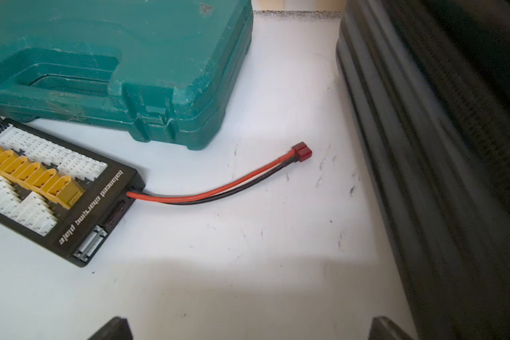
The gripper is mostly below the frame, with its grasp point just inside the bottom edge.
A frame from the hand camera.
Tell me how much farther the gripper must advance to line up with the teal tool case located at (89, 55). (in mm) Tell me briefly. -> Approximately 159 mm.
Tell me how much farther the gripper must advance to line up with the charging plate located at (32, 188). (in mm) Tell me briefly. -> Approximately 89 mm.
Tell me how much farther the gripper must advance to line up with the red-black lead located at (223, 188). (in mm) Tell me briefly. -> Approximately 100 mm.
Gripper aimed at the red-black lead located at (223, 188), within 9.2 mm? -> No.
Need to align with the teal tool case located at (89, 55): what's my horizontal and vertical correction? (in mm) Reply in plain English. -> 129 mm to the left and 89 mm up in the end effector's frame.
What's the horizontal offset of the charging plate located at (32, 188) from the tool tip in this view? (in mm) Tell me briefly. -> Approximately 150 mm to the left.
